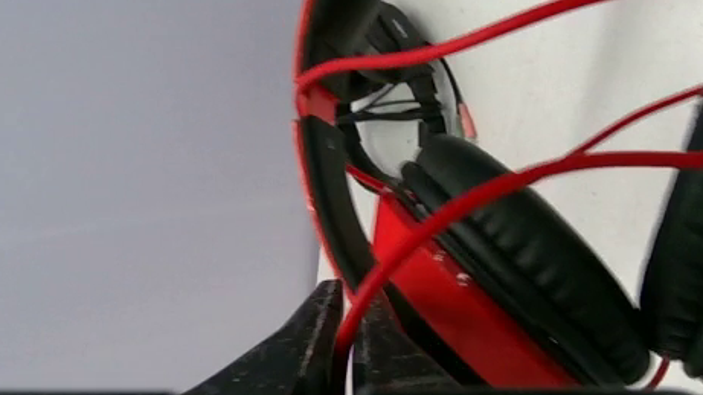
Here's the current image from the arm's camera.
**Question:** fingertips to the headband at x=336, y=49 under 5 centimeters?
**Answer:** No

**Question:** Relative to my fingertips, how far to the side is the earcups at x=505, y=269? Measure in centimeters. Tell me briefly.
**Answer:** To be in line with the earcups at x=505, y=269, the fingertips should slide 3.7 centimeters right.

